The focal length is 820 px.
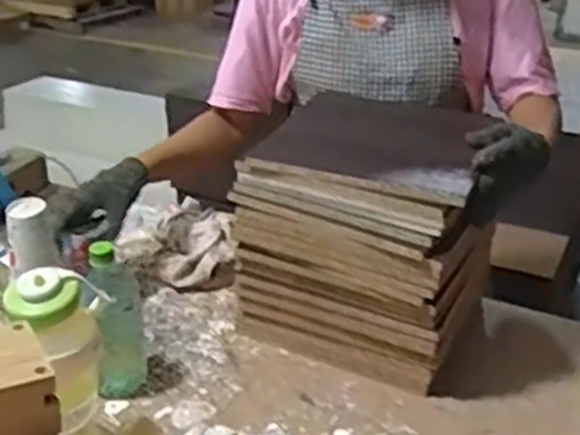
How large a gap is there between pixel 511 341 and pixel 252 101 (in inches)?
22.09

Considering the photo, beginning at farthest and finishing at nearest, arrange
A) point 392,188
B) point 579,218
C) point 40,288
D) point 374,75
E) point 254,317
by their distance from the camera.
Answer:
1. point 579,218
2. point 374,75
3. point 254,317
4. point 392,188
5. point 40,288

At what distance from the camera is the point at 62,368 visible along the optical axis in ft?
2.584

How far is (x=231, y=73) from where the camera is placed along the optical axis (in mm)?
1367

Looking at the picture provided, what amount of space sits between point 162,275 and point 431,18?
585 millimetres

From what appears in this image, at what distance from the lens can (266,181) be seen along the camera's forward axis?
1.085 m

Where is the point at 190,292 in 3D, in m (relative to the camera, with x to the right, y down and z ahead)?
(-0.155, 0.116, 1.280)

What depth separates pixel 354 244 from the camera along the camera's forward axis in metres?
1.061

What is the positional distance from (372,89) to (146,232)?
47.9 centimetres

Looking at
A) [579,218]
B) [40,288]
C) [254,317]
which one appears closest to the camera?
[40,288]

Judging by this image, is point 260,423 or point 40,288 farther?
point 260,423

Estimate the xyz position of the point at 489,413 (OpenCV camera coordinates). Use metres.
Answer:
(0.249, 0.244, 1.082)

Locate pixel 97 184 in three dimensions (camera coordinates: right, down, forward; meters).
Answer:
(-0.289, -0.049, 1.215)

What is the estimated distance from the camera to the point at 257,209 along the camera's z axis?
111.4cm

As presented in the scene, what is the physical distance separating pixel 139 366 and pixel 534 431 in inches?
19.57

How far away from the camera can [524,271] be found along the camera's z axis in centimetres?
213.1

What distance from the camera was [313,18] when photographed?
128.7 cm

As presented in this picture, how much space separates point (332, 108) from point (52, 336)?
652mm

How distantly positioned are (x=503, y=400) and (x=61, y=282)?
0.607 meters

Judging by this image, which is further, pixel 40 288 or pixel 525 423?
pixel 525 423

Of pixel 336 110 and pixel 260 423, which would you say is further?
pixel 336 110

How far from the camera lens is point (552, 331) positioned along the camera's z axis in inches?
48.36

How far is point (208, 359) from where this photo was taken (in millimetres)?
1148
